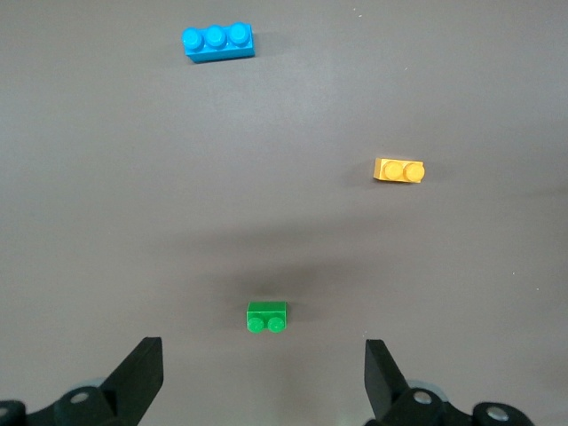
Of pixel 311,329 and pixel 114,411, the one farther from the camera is pixel 311,329.
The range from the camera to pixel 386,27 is 19.8 in.
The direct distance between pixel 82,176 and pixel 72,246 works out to 4.7 in.
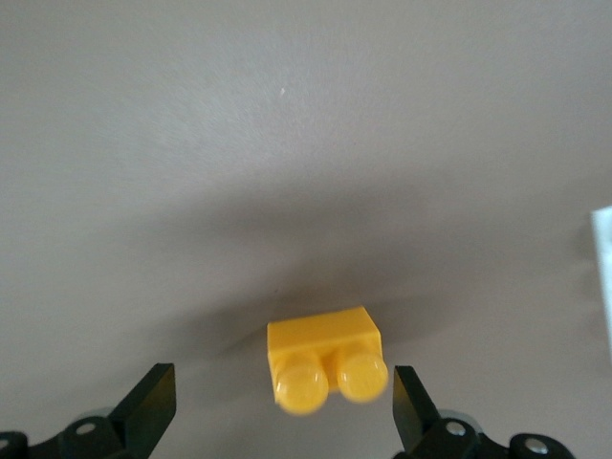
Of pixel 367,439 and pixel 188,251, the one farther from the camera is pixel 367,439.
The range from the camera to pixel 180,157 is 8.2 in.
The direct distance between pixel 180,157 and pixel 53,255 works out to 3.6 in.
